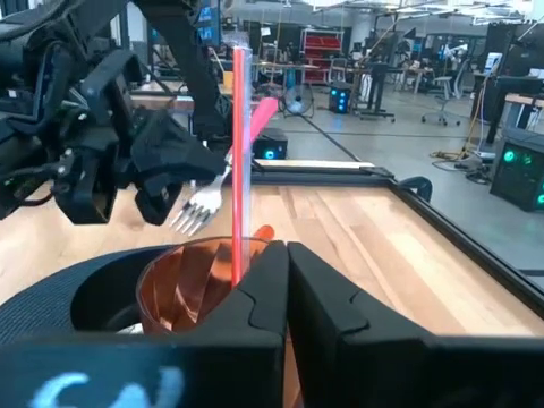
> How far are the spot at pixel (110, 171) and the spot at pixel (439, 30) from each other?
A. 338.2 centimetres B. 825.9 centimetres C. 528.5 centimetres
C
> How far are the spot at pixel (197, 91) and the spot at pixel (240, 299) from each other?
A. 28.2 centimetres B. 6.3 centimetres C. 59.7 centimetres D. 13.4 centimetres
C
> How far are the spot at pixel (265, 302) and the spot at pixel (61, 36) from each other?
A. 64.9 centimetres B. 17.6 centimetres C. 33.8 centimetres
C
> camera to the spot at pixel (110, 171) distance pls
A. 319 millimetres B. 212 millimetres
A
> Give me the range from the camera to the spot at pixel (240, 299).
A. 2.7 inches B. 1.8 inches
A
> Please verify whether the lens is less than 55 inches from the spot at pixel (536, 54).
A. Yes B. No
B
